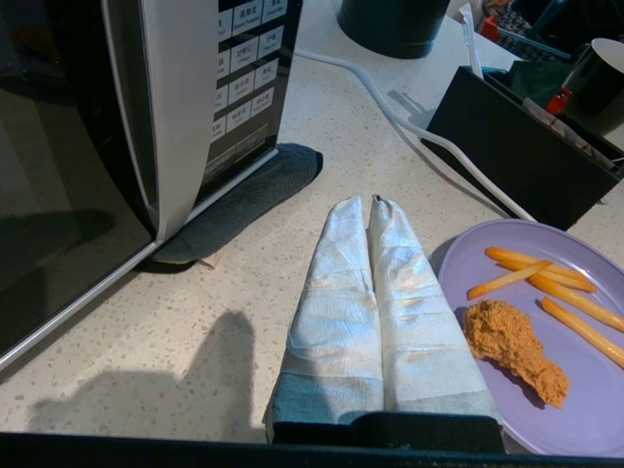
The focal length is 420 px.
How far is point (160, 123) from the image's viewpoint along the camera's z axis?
0.532 feet

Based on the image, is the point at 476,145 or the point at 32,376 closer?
the point at 32,376

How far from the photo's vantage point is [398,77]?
0.516m

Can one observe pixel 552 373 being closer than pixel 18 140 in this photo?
No

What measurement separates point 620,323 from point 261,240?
302 millimetres

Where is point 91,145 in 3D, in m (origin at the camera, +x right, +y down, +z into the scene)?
(-0.092, -0.037, 0.177)

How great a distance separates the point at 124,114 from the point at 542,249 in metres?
0.347

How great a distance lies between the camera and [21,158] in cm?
15.5

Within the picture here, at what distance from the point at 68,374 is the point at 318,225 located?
0.198 meters

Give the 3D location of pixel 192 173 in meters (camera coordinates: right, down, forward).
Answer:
(-0.060, -0.030, 0.210)

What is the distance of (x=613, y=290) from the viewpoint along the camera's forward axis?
35.5 centimetres

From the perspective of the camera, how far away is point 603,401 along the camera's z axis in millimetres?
295

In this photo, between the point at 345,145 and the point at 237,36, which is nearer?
the point at 237,36

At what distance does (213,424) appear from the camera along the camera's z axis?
237 millimetres

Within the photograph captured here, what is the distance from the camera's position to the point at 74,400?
0.757 feet

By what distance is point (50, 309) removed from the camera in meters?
0.207

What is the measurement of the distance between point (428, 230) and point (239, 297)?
17.9 centimetres
